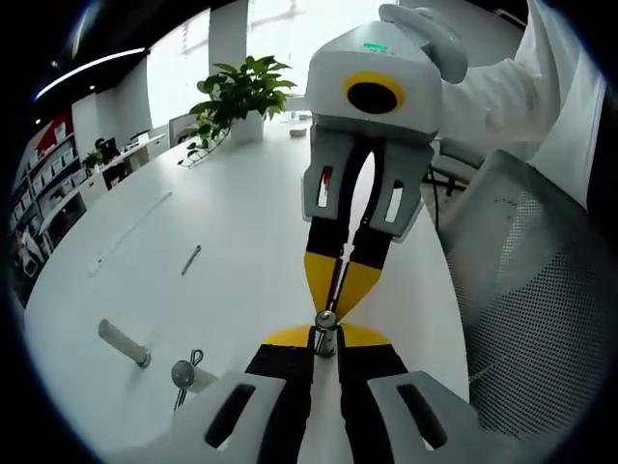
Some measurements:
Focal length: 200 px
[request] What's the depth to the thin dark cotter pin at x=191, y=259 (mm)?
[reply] Roughly 234 mm.
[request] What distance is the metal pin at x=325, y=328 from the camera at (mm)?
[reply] Approximately 122 mm.
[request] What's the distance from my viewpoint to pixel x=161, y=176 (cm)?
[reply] Maybe 51.2 cm.
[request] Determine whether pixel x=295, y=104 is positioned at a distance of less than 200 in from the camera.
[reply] yes
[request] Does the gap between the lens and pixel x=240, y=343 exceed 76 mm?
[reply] yes
